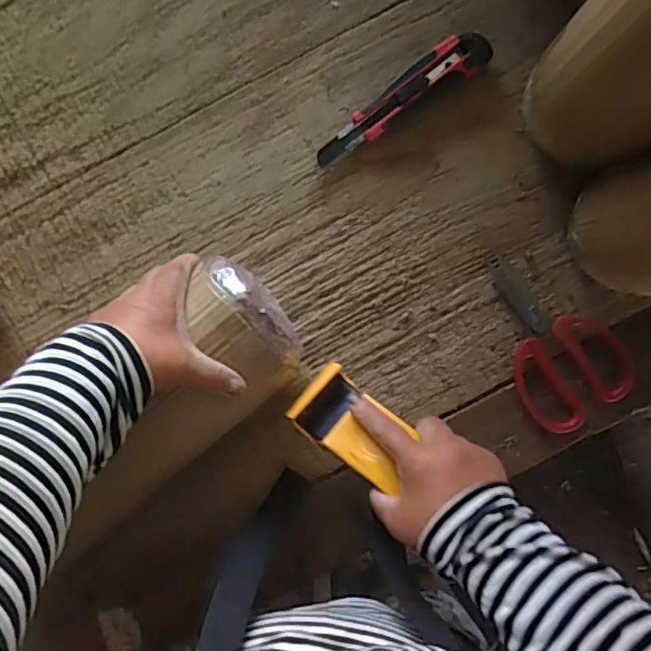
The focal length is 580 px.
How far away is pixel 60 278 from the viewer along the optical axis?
573mm

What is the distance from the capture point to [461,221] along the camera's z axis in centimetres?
56.6

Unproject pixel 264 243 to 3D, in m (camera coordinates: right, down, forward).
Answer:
(-0.060, -0.081, 0.570)

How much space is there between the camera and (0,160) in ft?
1.86

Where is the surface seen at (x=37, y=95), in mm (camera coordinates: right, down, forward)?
(-280, -223, 561)

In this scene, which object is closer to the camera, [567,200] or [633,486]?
[567,200]

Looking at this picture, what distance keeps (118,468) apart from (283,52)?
44.8cm

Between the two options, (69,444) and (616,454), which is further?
(616,454)

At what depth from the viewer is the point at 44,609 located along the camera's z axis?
562 millimetres

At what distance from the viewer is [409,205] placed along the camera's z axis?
22.24 inches

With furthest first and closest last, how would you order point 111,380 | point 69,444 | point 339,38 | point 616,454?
point 616,454, point 339,38, point 111,380, point 69,444

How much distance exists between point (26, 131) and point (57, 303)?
6.71 inches

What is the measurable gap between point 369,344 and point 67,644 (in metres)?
0.42

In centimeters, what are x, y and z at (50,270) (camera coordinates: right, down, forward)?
(-27.3, -5.4, 57.3)

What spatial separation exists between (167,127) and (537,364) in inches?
16.88

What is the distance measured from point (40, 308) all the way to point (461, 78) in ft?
1.52

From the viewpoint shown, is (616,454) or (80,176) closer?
(80,176)

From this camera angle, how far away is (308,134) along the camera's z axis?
559mm

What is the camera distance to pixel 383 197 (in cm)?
56.4

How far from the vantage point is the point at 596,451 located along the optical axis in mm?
1296

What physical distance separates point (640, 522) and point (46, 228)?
4.433 ft

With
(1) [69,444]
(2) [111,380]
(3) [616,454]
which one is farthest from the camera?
(3) [616,454]

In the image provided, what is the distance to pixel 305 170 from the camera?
0.56 meters
